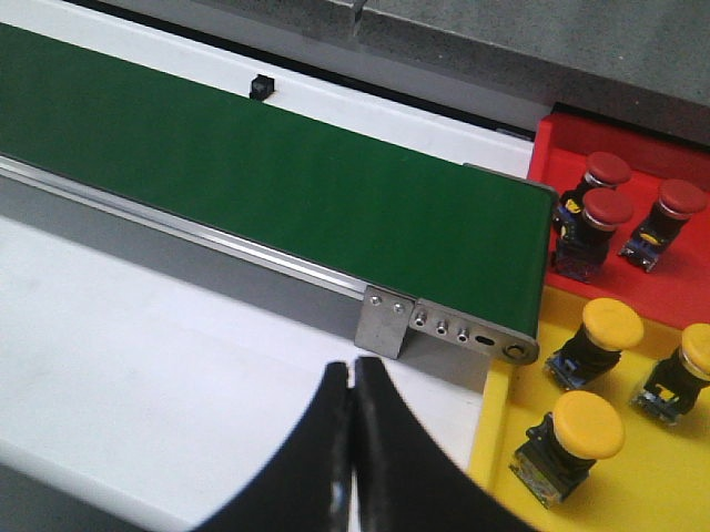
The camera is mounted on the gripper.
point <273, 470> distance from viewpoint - 7.4 cm.
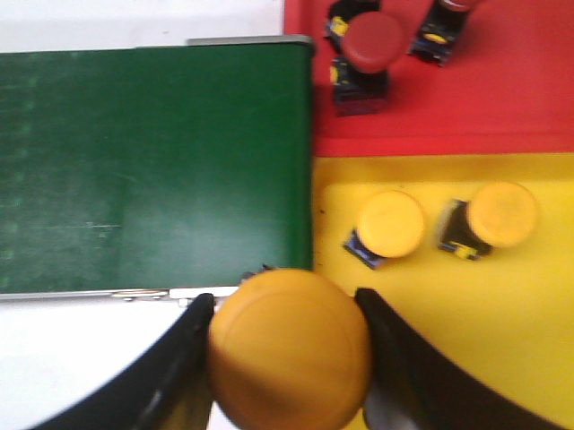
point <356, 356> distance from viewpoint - 9.2 cm.
